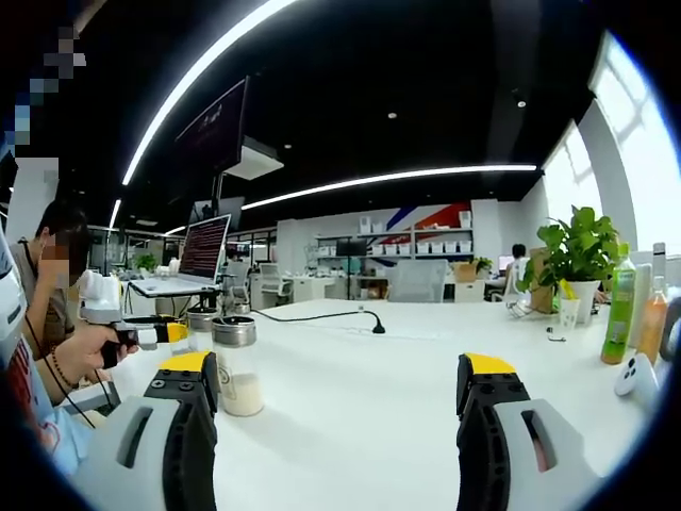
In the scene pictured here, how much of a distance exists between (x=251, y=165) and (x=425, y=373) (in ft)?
11.747

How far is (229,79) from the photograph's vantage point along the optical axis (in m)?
1.497

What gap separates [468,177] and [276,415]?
4.980 metres

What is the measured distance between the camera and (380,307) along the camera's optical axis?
106.3 centimetres

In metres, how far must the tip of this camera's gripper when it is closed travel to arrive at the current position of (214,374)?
0.085

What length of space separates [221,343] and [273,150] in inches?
129.77

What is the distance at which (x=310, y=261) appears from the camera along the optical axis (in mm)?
6270

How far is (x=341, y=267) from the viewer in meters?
5.989

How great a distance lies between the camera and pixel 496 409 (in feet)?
0.160

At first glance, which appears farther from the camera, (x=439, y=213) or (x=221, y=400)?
(x=439, y=213)

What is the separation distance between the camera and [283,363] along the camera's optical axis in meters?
0.390

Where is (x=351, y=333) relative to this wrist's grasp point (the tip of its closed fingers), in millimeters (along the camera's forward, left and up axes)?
(486, -27, -171)

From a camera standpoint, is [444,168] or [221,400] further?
[444,168]

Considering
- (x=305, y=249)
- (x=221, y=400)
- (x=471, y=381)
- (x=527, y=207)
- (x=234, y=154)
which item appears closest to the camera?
(x=471, y=381)

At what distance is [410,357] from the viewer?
41.5cm

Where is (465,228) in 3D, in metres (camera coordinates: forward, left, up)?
(4.519, -2.902, 0.596)

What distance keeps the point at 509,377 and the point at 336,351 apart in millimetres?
438

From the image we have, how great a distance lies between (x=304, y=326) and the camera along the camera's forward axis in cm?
69.2

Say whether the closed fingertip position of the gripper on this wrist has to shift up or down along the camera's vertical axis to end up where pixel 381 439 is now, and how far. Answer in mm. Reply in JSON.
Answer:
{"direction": "down", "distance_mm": 142}

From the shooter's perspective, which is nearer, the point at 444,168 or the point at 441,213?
the point at 444,168

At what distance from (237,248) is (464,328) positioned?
5687 millimetres

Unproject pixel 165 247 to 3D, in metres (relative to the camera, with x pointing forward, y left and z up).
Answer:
(4.576, 4.498, 0.180)

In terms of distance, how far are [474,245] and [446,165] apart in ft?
6.563

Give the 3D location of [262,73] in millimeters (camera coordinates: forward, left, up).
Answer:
(1538, 728, 1728)

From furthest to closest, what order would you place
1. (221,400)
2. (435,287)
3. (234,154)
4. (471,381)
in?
(435,287) → (234,154) → (221,400) → (471,381)

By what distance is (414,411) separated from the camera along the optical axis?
0.732 feet

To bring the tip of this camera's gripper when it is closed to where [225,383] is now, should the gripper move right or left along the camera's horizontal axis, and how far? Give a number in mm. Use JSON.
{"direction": "left", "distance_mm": 143}
